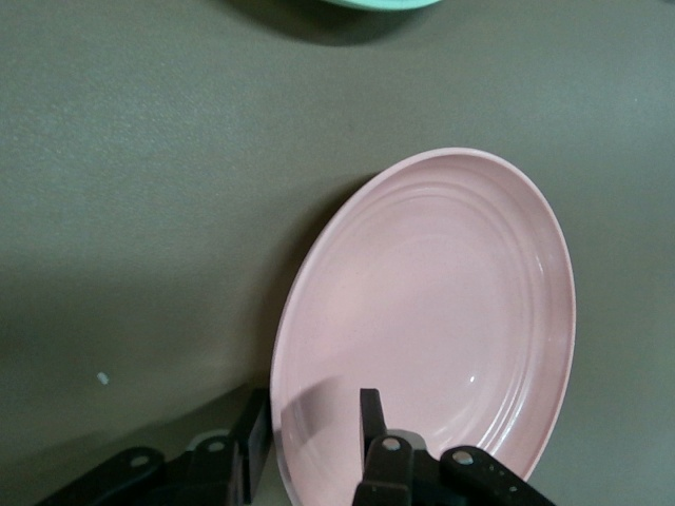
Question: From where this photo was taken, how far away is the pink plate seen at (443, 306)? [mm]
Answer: 204 millimetres

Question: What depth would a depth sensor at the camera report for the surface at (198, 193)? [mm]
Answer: 150 millimetres

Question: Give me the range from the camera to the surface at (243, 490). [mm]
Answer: 121 millimetres

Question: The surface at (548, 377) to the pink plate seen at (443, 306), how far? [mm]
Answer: 87 millimetres

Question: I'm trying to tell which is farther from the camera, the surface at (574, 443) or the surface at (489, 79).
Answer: the surface at (574, 443)

